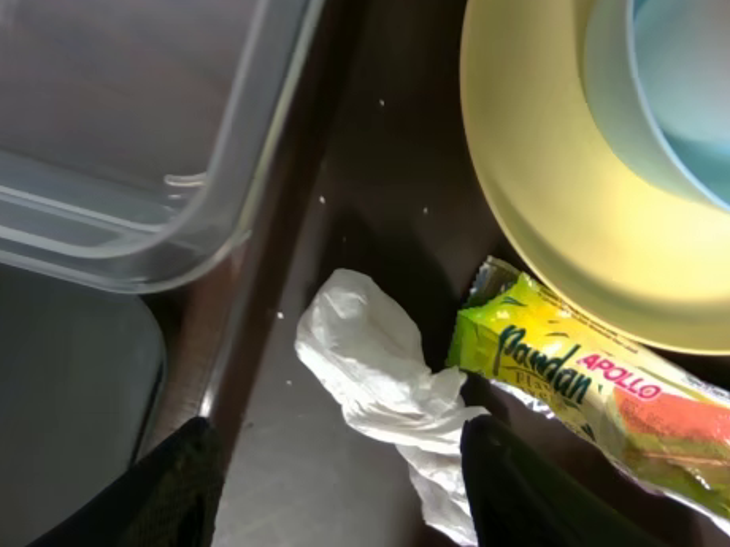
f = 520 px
the green-and-orange snack wrapper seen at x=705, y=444 depth estimate:
19 centimeters
the yellow plate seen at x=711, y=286 side relative to gripper (left/right):
right
left or right from the jaws to the green-and-orange snack wrapper:
right
the yellow plate distance to camera:
19 centimeters
Tool tip up/down in camera frame to the green-and-orange snack wrapper:
down
